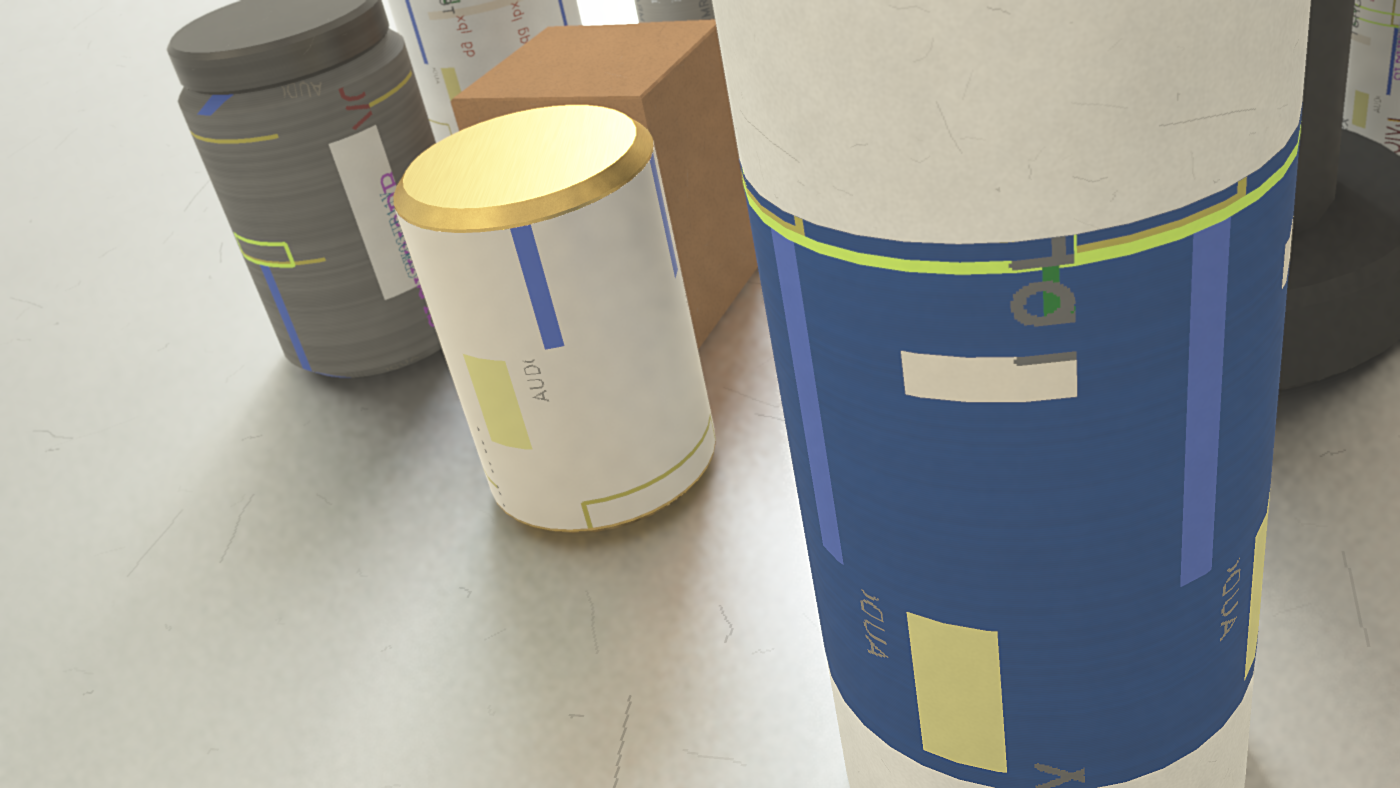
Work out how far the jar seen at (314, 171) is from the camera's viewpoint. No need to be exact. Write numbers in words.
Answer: seventeen inches
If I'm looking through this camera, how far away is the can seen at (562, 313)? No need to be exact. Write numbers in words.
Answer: thirteen inches
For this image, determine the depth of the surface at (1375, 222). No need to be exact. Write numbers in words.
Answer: fifteen inches
